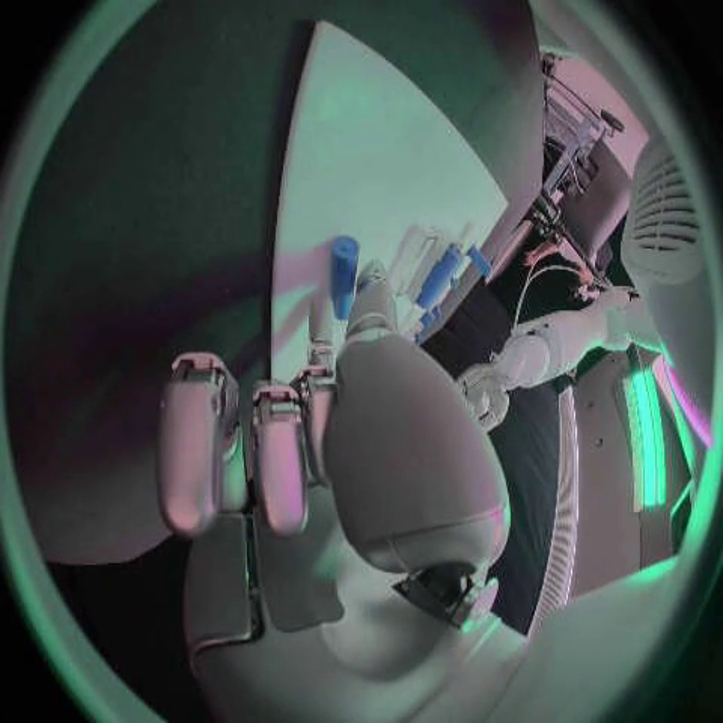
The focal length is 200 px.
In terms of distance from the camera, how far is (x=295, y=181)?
0.067 metres

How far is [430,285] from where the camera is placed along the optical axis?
0.653 ft

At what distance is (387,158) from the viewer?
84mm

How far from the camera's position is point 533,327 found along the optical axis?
0.328 meters

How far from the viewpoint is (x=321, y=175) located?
71mm

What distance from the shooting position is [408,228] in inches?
5.49

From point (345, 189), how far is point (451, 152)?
90 mm

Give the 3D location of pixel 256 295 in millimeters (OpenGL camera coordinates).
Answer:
(-52, 27, -97)

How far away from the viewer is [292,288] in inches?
4.25

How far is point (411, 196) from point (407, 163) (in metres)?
0.024

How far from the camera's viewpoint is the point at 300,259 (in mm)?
97

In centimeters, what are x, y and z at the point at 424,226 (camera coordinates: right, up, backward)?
(5.7, 9.0, -15.1)

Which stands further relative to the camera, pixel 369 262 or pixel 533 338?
pixel 533 338

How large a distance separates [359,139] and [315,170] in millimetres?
23

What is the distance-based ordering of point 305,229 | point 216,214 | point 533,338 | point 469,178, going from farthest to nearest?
point 533,338, point 469,178, point 305,229, point 216,214

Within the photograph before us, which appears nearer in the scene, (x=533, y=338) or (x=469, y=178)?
(x=469, y=178)

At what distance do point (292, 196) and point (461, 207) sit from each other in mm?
176

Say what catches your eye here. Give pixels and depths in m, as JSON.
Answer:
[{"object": "peg", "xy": [342, 274], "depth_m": 0.102}, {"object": "board", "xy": [396, 167], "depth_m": 0.091}]
